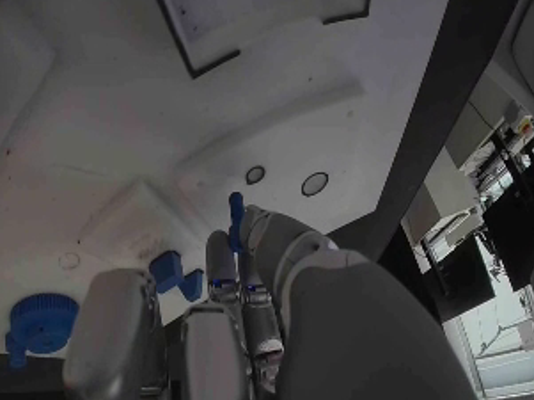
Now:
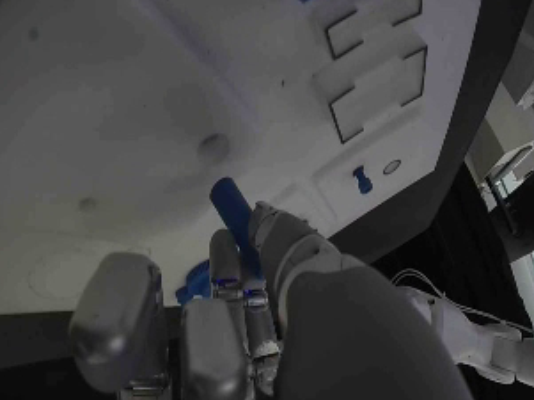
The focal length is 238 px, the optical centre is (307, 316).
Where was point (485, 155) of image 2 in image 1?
[421, 219]
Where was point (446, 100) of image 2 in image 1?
[402, 93]
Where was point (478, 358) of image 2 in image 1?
out of view
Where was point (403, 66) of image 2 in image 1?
out of view
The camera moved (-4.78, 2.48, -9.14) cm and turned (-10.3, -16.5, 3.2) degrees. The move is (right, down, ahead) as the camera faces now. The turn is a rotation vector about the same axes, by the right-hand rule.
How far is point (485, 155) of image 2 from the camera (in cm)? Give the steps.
Same point in image 1: (421, 219)
Lens distortion: too large to triangulate
Depth by eye: about 108.1 cm
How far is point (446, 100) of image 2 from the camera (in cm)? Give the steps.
Same point in image 1: (402, 93)
Lens distortion: too large to triangulate
Depth by eye: about 17.2 cm
